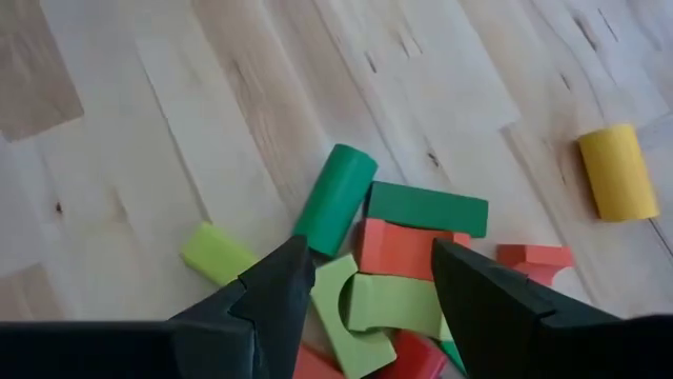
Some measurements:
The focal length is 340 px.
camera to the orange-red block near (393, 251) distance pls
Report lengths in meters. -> 0.198 m.
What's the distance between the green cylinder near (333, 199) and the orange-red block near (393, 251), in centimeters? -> 4.7 cm.
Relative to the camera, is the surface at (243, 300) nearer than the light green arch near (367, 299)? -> Yes.
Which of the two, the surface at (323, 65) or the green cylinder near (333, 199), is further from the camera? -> The surface at (323, 65).
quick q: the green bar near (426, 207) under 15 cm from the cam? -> No.
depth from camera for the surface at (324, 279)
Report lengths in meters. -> 0.180 m.
